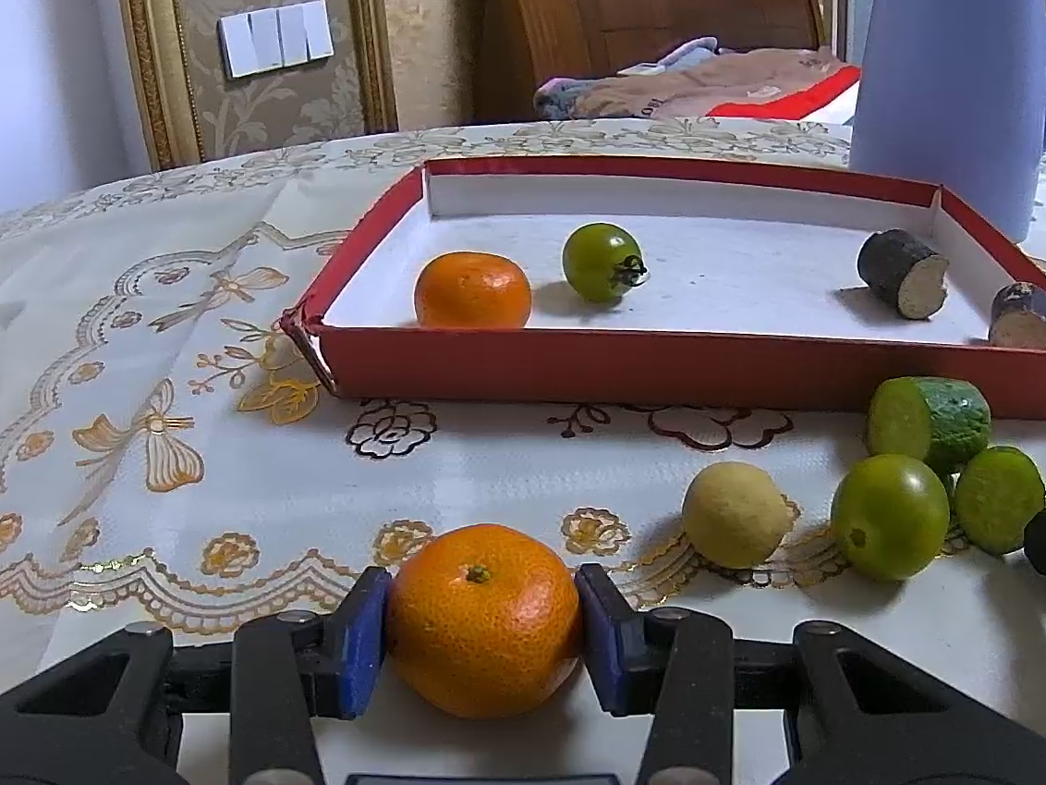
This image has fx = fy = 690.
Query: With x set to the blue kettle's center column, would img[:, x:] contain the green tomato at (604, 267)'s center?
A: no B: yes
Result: A
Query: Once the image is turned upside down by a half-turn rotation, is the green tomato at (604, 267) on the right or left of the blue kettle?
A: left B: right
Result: B
